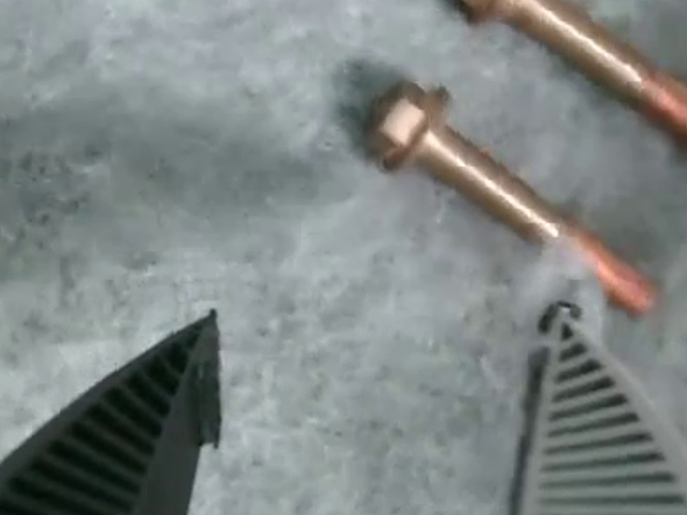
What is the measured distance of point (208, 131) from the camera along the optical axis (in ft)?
0.54

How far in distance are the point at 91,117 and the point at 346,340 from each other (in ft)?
0.23

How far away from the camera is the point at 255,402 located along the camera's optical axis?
0.548 ft

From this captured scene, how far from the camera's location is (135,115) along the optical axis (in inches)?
6.32

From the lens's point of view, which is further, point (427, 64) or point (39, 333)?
point (427, 64)

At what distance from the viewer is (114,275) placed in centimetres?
15.9

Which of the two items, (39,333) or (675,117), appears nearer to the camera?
(39,333)

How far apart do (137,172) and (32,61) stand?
0.03 metres

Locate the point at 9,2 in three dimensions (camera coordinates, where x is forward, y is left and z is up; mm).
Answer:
(154, 67, 52)

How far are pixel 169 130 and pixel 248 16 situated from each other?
0.099 ft

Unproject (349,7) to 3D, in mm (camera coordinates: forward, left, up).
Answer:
(174, -1, 55)

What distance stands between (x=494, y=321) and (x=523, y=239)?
19mm

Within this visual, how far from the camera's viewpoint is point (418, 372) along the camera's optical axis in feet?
0.58

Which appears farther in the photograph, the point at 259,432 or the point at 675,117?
the point at 675,117

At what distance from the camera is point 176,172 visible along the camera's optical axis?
16.3 centimetres

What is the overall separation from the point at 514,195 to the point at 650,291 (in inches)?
1.56

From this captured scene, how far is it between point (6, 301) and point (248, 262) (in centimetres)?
4.9

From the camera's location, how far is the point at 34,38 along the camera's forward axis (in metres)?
0.15

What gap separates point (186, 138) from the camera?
0.16 m

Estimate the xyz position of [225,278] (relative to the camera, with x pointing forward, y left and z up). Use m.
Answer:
(0.166, 0.025, -0.004)

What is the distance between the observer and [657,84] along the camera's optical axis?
7.30 inches
